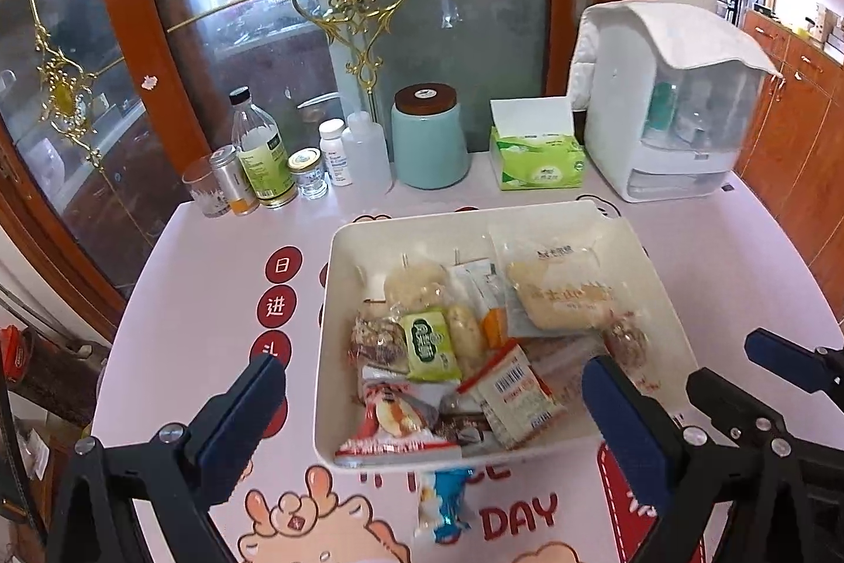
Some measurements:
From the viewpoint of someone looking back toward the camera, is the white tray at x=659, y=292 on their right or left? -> left
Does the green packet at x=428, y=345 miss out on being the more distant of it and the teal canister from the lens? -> yes
